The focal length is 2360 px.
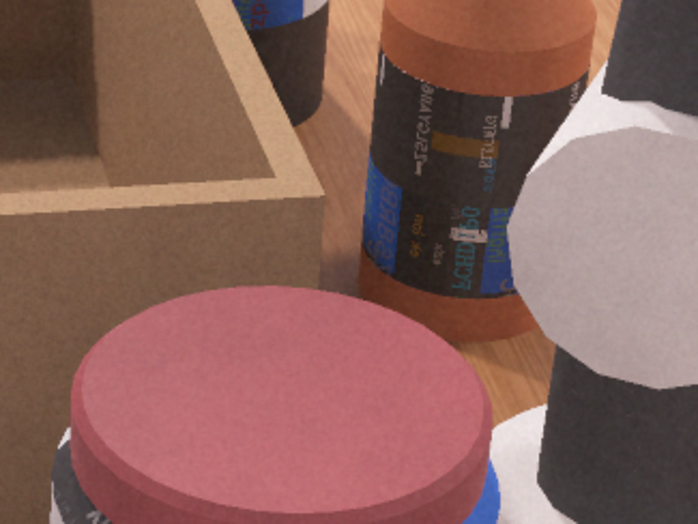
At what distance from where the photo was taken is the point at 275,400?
43.4 cm

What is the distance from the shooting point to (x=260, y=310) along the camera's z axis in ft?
1.511

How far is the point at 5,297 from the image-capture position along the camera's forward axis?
0.506m

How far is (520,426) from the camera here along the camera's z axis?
0.594m

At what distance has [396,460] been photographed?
16.57 inches

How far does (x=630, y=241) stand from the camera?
0.507m

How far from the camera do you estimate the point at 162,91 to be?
2.122 feet

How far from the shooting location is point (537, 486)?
22.52 inches

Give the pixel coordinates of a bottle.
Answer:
(471, 95)
